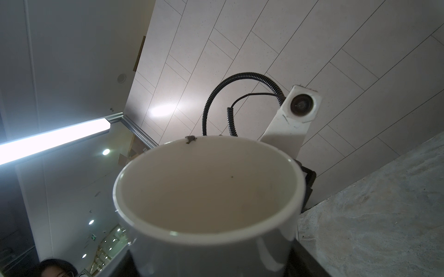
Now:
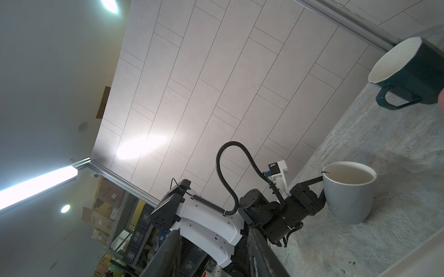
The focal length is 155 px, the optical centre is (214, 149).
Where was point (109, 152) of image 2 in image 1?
[141, 109]
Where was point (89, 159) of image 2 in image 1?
[122, 114]
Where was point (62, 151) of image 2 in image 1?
[103, 100]
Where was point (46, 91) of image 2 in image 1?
[89, 36]
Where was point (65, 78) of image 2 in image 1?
[106, 23]
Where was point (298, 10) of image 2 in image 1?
out of view
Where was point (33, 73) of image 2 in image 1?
[77, 14]
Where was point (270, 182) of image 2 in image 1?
moved
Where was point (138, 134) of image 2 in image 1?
[170, 95]
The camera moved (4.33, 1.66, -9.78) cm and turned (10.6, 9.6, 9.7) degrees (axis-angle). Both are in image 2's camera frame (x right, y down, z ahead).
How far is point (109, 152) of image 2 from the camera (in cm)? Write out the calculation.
In image 1: (141, 109)
Lens distortion: small
With the camera's turn undone = (141, 109) rotated by (-10.6, -9.6, -9.7) degrees = (105, 152)
Parallax in x = 105 - 109 = -4 px, too small to triangulate
Depth ~ 85.2 cm
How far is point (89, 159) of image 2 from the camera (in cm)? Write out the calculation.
In image 1: (122, 114)
Lens distortion: small
With the camera's turn undone = (122, 114) rotated by (-10.6, -9.6, -9.7) degrees = (82, 161)
Parallax in x = 82 - 89 = -7 px, too small to triangulate
Depth ~ 88.4 cm
